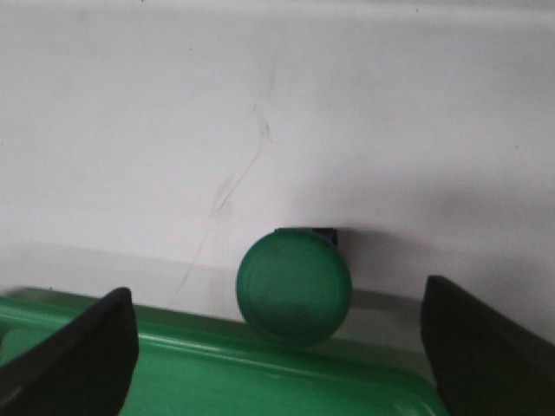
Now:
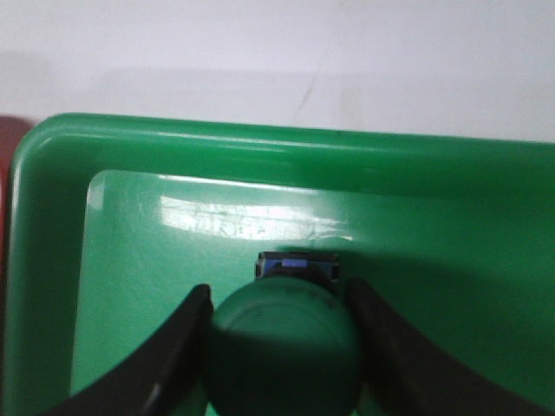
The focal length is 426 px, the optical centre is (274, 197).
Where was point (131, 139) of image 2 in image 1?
[33, 321]
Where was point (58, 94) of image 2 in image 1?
out of view
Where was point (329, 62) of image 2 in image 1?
[202, 256]
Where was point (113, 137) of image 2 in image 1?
[18, 318]
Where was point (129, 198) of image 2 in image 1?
hidden
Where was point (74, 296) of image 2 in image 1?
out of view
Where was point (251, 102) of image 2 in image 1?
[140, 281]
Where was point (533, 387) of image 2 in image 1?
out of view
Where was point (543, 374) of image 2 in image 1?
out of view
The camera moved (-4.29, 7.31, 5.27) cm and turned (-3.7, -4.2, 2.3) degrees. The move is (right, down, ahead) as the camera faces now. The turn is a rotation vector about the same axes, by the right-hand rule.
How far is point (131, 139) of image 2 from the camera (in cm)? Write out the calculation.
Match in image 1: (33, 321)
Lens distortion: small
With the camera's turn undone = (33, 321) rotated by (3.7, 4.2, -2.3) degrees = (80, 296)
Disparity in y = 296 - 139 = 157 px
Pixels from centre = 296 - 197 = 99 px
Depth = (focal length * move down - pixels from centre * move ahead) / disparity = (426 * 7.31 - 99 * 5.27) / 157 = (3114.06 - 521.73) / 157 = 2592.33 / 157 = 16.5 cm
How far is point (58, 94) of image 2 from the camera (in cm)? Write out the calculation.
Match in image 1: out of view, so can't triangulate
Depth by eye ≈ 20.3 cm
